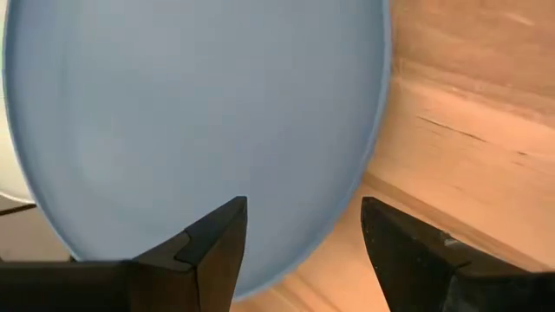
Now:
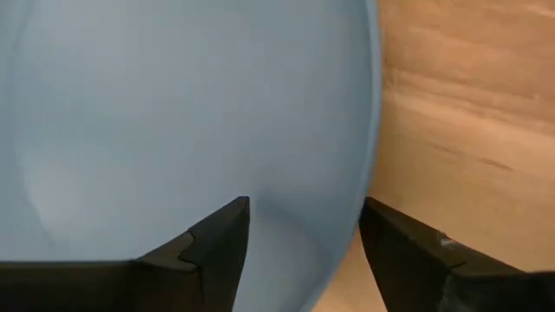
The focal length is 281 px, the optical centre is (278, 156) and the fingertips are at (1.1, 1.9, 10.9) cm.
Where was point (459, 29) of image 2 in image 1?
[455, 28]
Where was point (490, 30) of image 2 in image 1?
[478, 31]
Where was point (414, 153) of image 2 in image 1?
[411, 126]
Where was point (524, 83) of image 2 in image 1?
[501, 74]
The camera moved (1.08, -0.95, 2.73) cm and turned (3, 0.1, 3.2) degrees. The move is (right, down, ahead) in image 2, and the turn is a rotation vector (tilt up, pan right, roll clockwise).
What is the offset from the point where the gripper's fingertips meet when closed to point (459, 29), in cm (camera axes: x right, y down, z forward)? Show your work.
Match in image 1: (455, 28)
Lens distortion: small
With the camera's turn undone = (455, 28) rotated by (-3, -0.1, -3.2) degrees = (443, 36)
Disparity in x = 443 - 459 = -16 px
Pixels from centre = 443 - 278 = 165 px
Depth = (focal length * move right - pixels from centre * move ahead) / disparity = (281 * 1.08 - 165 * 2.73) / (-16) = (303.48 - 450.45) / (-16) = -146.97 / (-16) = 9.2 cm
Right of the camera = (x - centre x) * depth / focal length = (459 - 278) * 9.2 / 281 = 5.9 cm
Down from the camera = (y - centre y) * depth / focal length = (29 - 156) * 9.2 / 281 = -4.2 cm
From the fingertips = (right, down, depth) - fingertips = (5.9, -4.2, 9.2) - (1.1, 1.9, 10.9) = (4.8, -6.1, -1.7) cm
Is that point where the fingertips would close? no
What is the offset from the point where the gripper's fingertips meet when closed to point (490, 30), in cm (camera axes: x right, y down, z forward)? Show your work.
Match in image 1: (478, 31)
Lens distortion: small
With the camera's turn undone = (478, 31) rotated by (-3, -0.1, -3.2) degrees = (466, 38)
Disparity in x = 466 - 490 = -24 px
Pixels from centre = 466 - 278 = 188 px
Depth = (focal length * move right - pixels from centre * move ahead) / disparity = (281 * 1.08 - 188 * 2.73) / (-24) = (303.48 - 513.24) / (-24) = -209.76 / (-24) = 8.7 cm
Right of the camera = (x - centre x) * depth / focal length = (490 - 278) * 8.7 / 281 = 6.6 cm
Down from the camera = (y - centre y) * depth / focal length = (30 - 156) * 8.7 / 281 = -3.9 cm
From the fingertips = (right, down, depth) - fingertips = (6.6, -3.9, 8.7) - (1.1, 1.9, 10.9) = (5.5, -5.8, -2.2) cm
Is that point where the fingertips would close? no
